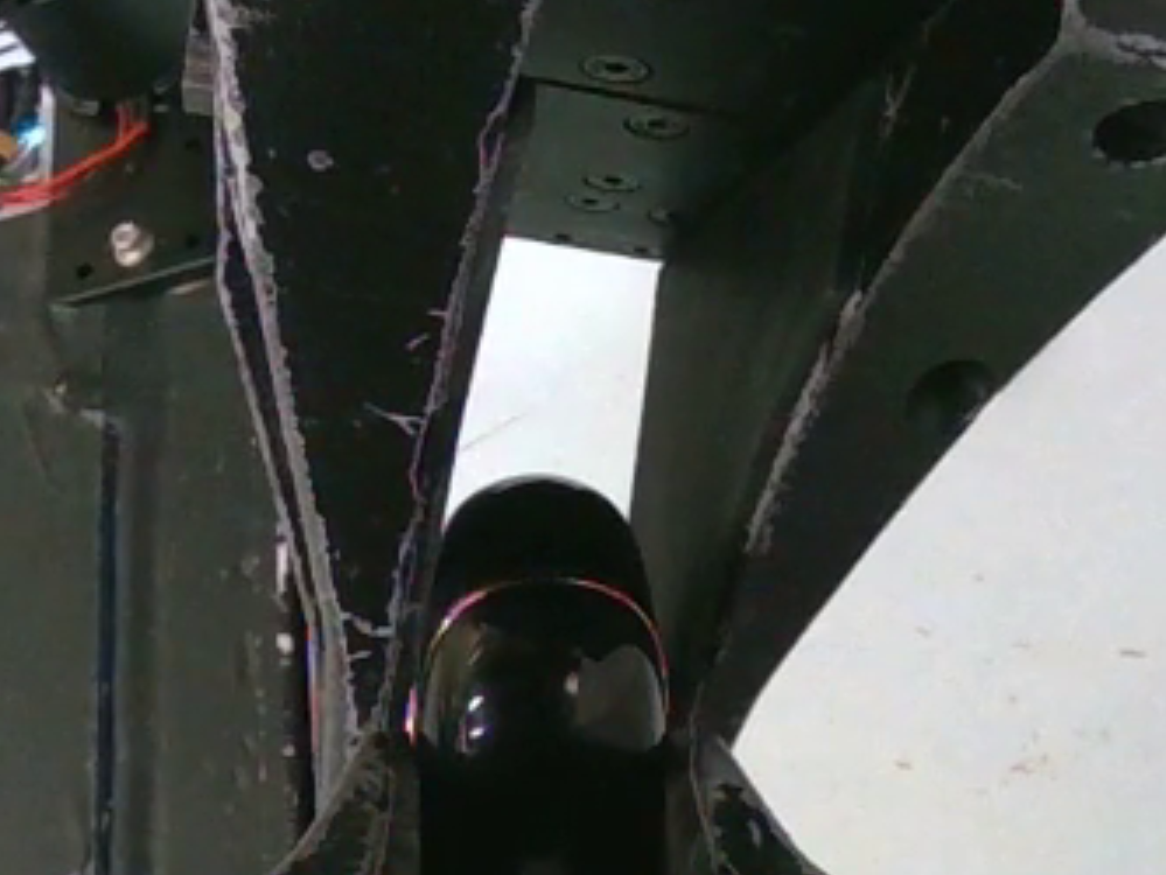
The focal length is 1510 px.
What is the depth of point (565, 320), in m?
0.45
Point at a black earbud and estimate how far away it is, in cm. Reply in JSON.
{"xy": [533, 708], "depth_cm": 13.0}
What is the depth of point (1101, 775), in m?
0.36
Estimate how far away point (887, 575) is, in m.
0.40
